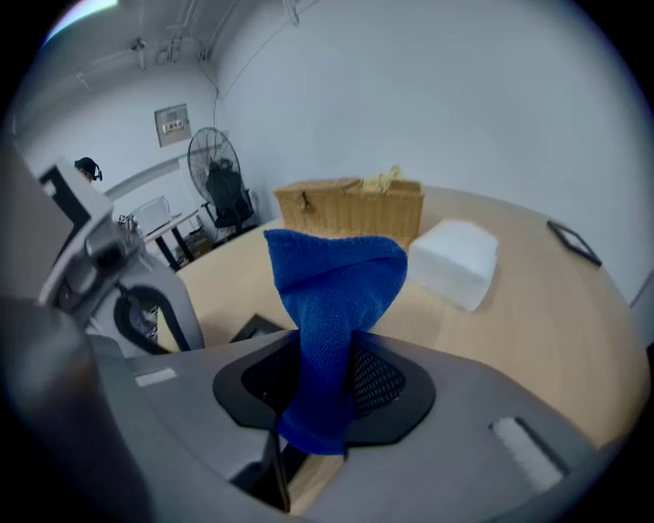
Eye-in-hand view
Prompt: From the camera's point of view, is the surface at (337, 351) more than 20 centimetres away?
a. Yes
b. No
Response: b. No

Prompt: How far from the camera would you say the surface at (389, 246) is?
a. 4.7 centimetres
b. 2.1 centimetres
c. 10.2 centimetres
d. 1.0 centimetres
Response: c. 10.2 centimetres

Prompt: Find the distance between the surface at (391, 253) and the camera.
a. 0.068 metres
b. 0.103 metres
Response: b. 0.103 metres

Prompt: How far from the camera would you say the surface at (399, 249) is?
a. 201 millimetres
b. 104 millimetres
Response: b. 104 millimetres

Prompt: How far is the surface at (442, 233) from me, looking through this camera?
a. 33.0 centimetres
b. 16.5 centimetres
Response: b. 16.5 centimetres

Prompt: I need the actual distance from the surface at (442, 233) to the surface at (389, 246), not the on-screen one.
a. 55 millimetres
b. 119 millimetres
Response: b. 119 millimetres

